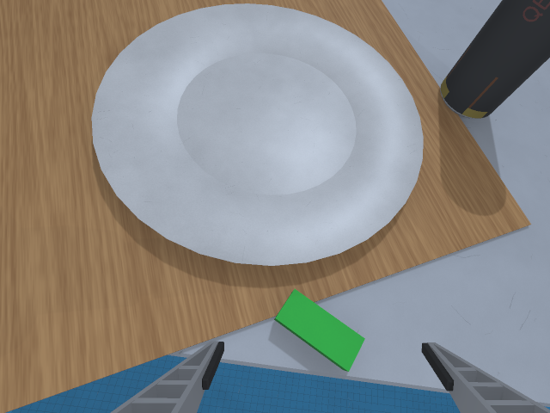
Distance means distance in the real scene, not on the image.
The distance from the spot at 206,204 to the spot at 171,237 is 2.9 centimeters.
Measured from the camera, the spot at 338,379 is 76.7 centimeters away.
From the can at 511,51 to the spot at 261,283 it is 23.7 centimeters.
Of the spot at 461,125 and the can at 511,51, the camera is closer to the can at 511,51.
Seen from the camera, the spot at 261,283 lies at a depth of 18.5 centimeters.
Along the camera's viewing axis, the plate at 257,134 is 22.6 centimeters out.
